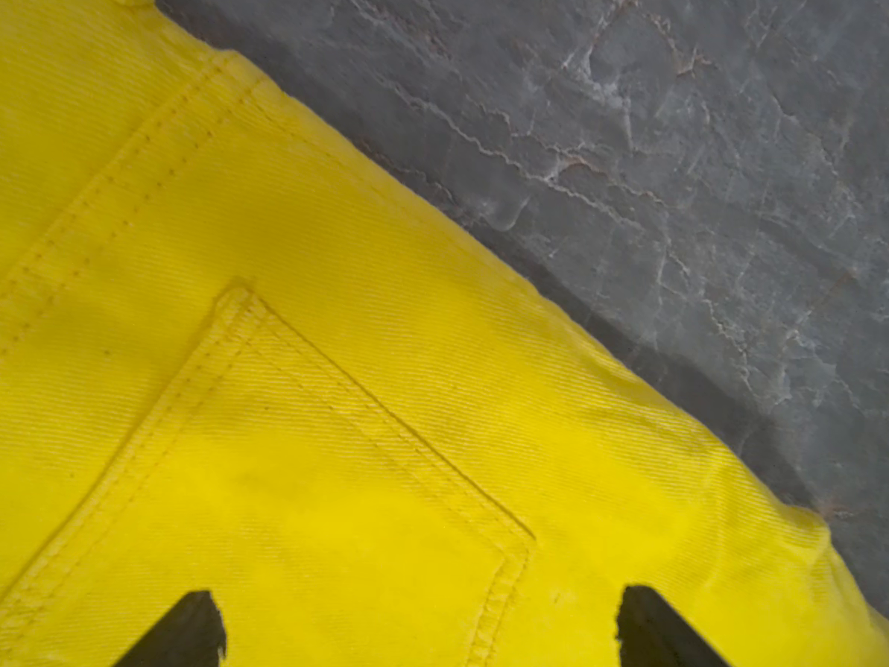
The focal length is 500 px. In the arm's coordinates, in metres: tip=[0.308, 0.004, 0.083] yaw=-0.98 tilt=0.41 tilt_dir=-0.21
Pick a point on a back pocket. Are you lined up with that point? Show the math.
Back pocket: pixel (303, 515)
Where the gripper would land: (349, 487)
Error right in the image ≈ -0.012 m
Error up in the image ≈ -0.007 m
Image right, in the arm's axes = (cos(yaw), sin(yaw)) = (cos(-0.98), sin(-0.98)) = (0.557, -0.830)
Image up, in the arm's axes = (-sin(yaw), cos(yaw)) = (0.830, 0.557)
Move = error right · image right + error up · image up = -0.012 · (0.557, -0.830) + (-0.007) · (0.830, 0.557) = (-0.012, 0.006) m
New position = tip + move = (0.308, 0.004) + (-0.012, 0.006) = (0.296, 0.010) m
Length of the move = √((-0.012)² + 0.006²) = 0.013 m
Lined up (within 0.02 m)? 0.013 < 0.02, so yes
